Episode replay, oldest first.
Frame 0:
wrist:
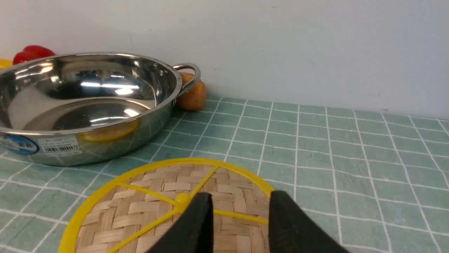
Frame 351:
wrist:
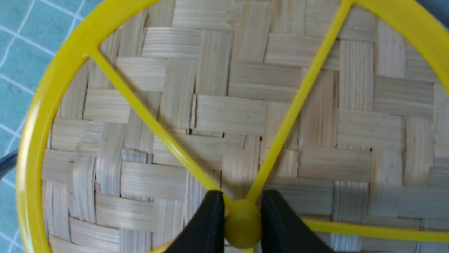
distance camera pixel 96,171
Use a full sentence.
The depth at pixel 96,171 is 14.2 cm.
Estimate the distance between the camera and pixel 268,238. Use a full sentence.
The camera sees pixel 268,238 at a depth of 10.0 cm.
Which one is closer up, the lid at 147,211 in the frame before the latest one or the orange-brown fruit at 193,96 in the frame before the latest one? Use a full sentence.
In the comparison between the lid at 147,211 in the frame before the latest one and the orange-brown fruit at 193,96 in the frame before the latest one, the closer to the camera is the lid.
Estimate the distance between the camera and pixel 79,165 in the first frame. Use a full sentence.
Seen from the camera, pixel 79,165 in the first frame lies at a depth of 42.1 cm.
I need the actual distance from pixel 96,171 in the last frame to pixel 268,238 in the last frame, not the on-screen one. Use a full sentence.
distance from pixel 96,171 in the last frame to pixel 268,238 in the last frame is roughly 8.4 cm
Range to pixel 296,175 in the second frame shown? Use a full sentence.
The camera sees pixel 296,175 in the second frame shown at a depth of 13.0 cm.
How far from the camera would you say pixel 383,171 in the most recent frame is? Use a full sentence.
The distance from the camera to pixel 383,171 in the most recent frame is 13.4 cm.
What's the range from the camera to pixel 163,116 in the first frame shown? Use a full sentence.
Pixel 163,116 in the first frame shown is at a depth of 44.2 cm.
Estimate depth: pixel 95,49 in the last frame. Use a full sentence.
Pixel 95,49 in the last frame has a depth from the camera of 14.4 cm.
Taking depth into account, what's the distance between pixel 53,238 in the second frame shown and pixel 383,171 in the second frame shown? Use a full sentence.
A straight line from pixel 53,238 in the second frame shown to pixel 383,171 in the second frame shown would be 15.3 cm long.
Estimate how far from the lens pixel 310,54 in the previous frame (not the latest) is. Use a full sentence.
The estimated depth of pixel 310,54 in the previous frame (not the latest) from the camera is 54.9 cm.
